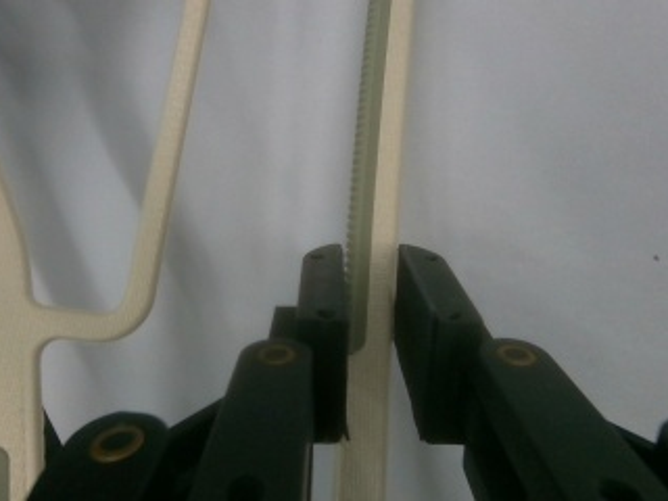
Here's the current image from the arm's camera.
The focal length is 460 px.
[request] Is distance camera to the spot at pixel 489,326 smaller than 10 centimetres?
Options: Yes | No
[reply] No
[request] what is distance of the spot at pixel 376,170 to the camera
Options: 10.1 centimetres | 14.2 centimetres
[reply] 10.1 centimetres
[request] Measured from the camera, is the spot at pixel 441,261 farther than the spot at pixel 479,351?
Options: No | Yes
[reply] Yes
[request] Tell me the distance between the camera and the spot at pixel 184,433.
Options: 6.2 centimetres | 10.6 centimetres
[reply] 6.2 centimetres
[request] Estimate the distance between the camera and the spot at pixel 454,228.
Options: 3.7 centimetres | 7.0 centimetres | 13.3 centimetres | 1.9 centimetres
[reply] 13.3 centimetres
[request] camera to the spot at pixel 36,343 distance pls
Options: 2.9 centimetres | 9.5 centimetres | 1.6 centimetres | 5.3 centimetres
[reply] 9.5 centimetres
